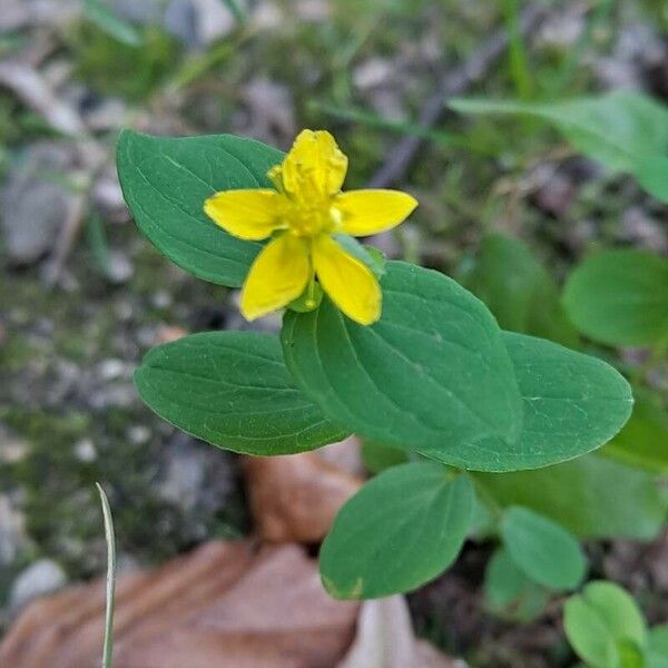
Depth reading at the brown stick at [451, 90]? Roughly is fine. Say it as you would aloud.
twenty-one centimetres

Compute the real length of the broad green leaf at [412, 371]. Roughly is fine. Say it as you would aloud.
two centimetres

How far apart are the yellow flower at [308, 231] and the brown stick at [451, 90] in real space, point to point? Roughly is fine. Say it as you would aloud.
ten centimetres

How far is the small plant at [363, 362] away from the dry brown leaf at [296, 495]? Roughly is fine. Say it as you would aloud.
six centimetres

